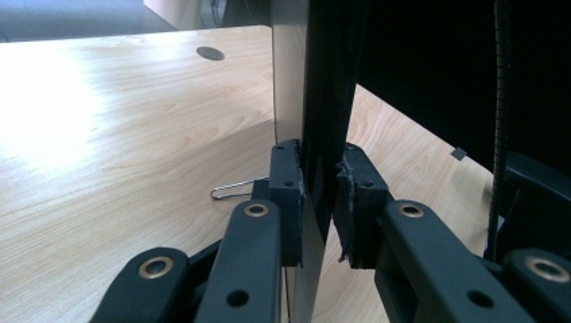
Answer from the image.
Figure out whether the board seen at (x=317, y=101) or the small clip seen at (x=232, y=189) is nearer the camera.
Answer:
The board
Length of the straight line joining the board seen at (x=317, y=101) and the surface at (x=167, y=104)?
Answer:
341 mm
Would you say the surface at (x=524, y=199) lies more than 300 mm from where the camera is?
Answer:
Yes
